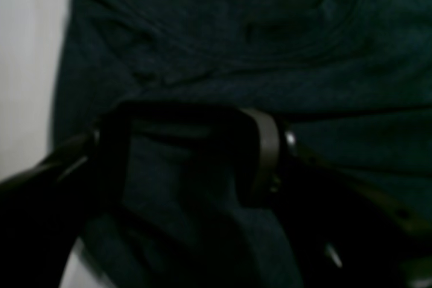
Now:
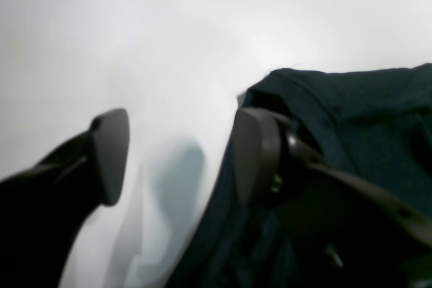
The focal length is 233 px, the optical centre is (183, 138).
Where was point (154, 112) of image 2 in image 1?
out of view
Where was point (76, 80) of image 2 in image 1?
out of view
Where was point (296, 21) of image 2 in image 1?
out of view
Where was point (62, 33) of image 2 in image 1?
out of view
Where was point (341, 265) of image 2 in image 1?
on the gripper
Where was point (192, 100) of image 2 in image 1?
out of view
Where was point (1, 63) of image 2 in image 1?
out of view
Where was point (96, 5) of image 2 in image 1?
out of view
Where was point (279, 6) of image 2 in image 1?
out of view
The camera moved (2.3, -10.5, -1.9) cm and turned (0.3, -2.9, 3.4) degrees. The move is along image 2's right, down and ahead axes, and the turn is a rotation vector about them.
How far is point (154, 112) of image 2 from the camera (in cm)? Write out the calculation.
Same point in image 1: out of view, so can't triangulate
Estimated depth ≈ 15.7 cm
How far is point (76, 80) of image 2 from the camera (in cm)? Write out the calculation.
Same point in image 1: out of view, so can't triangulate
Estimated depth ≈ 15.6 cm
